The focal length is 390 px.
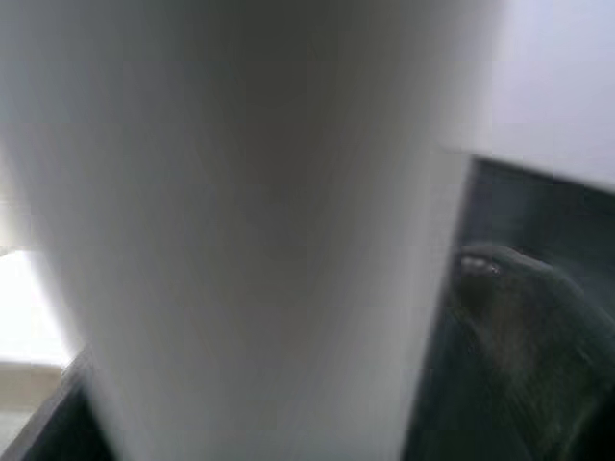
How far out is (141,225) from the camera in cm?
5.0

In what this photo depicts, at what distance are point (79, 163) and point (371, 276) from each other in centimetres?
4.1

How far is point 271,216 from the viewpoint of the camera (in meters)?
0.06

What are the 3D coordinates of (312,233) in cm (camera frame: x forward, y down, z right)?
(6.2, 0.1, 0.1)

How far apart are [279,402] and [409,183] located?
39 mm

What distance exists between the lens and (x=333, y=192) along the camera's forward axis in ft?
0.20

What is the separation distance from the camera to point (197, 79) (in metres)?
0.04

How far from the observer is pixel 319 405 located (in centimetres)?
6.1

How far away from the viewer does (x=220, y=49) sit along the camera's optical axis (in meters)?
0.04

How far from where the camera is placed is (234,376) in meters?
0.06

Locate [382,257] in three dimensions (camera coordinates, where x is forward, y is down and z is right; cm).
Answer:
(5.8, 0.5, 1.1)

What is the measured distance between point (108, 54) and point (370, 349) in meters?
0.05

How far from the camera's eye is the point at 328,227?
0.200 ft

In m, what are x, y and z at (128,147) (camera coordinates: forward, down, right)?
(0.045, -0.009, -0.021)

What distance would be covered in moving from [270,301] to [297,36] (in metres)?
0.04

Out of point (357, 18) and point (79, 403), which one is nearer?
point (357, 18)

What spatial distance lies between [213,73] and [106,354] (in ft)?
0.15

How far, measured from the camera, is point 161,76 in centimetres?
4.2

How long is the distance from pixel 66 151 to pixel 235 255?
0.02 meters

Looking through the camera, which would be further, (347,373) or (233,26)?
(347,373)
